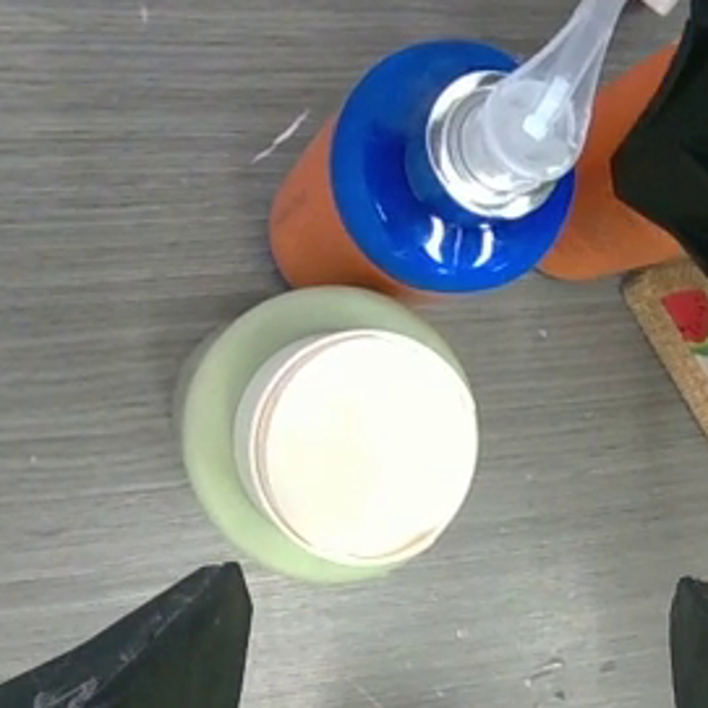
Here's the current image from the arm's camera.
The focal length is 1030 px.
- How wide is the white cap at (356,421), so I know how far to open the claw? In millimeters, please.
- 48 mm.
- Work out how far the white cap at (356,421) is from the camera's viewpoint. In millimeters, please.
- 200 mm.
